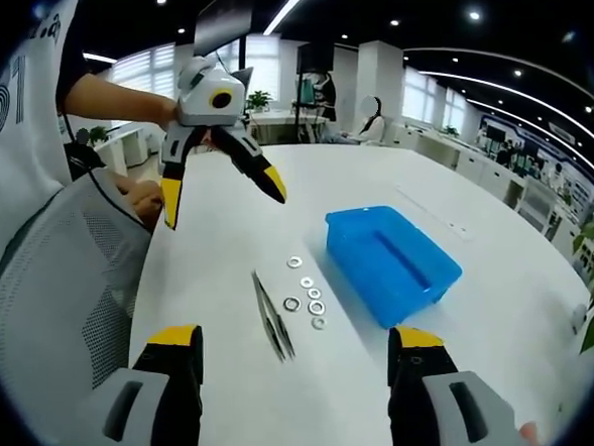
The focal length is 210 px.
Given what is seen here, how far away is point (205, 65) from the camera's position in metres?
0.178

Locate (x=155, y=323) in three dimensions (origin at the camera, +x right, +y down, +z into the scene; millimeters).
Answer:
(-158, 109, 180)

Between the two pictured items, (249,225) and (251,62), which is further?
(251,62)

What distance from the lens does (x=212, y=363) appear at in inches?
6.14

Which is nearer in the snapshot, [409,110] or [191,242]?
[191,242]

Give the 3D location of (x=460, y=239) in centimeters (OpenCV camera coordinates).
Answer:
(33.9, 3.0, 34.7)

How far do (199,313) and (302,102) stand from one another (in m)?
2.079

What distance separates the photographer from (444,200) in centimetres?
50.4

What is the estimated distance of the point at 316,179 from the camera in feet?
1.774

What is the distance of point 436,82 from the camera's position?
3995mm

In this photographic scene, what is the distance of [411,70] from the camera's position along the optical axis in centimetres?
377.7

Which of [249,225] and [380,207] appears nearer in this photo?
[380,207]

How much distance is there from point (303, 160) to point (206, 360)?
2.055 ft

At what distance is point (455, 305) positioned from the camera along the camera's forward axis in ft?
0.704

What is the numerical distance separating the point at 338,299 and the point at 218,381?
15.8 centimetres

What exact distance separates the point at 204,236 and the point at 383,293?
27.0 centimetres

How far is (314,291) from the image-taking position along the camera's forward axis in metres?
0.241

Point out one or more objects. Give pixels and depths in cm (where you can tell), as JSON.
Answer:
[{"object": "blue container", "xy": [390, 258], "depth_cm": 29.1}, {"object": "mesh chair", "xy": [65, 280]}]
